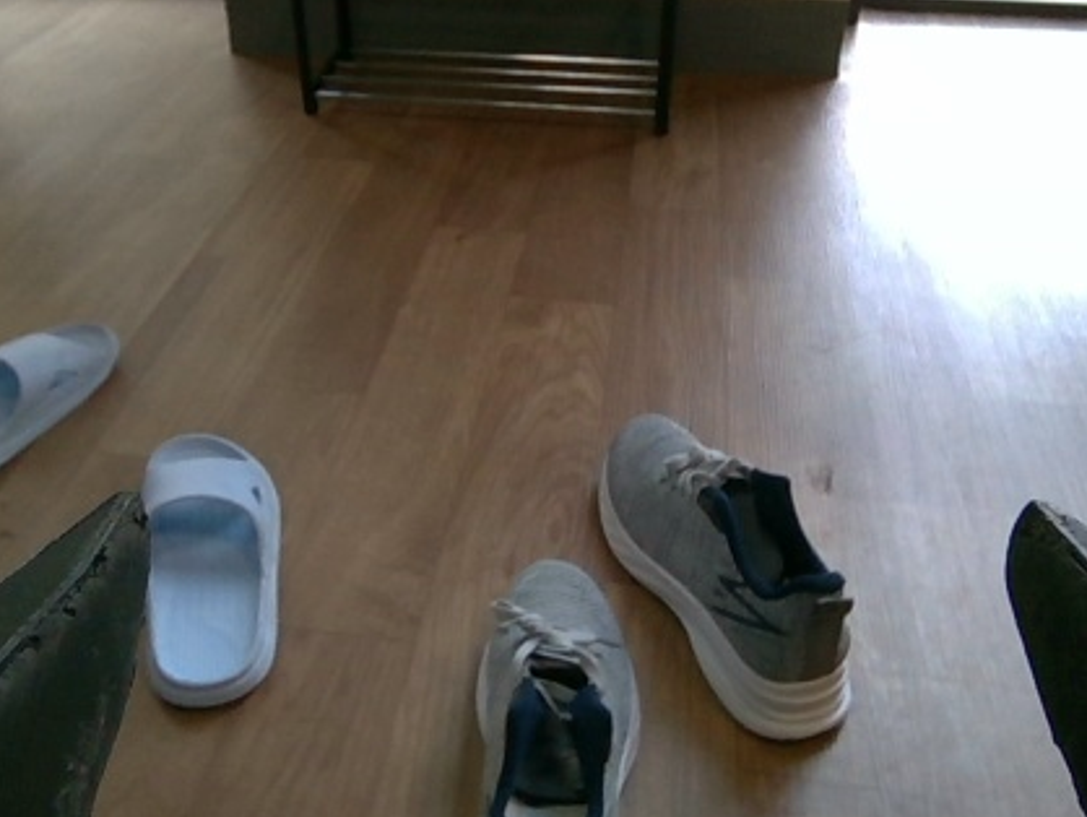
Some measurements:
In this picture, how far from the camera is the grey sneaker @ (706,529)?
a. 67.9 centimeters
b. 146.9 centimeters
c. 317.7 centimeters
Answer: a
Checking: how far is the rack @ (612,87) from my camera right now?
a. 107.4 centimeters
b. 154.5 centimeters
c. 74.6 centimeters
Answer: b
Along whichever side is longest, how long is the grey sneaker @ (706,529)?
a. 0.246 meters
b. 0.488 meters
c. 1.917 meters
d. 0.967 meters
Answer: a
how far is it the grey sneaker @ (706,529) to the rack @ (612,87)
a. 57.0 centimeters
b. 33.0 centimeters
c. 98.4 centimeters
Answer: c
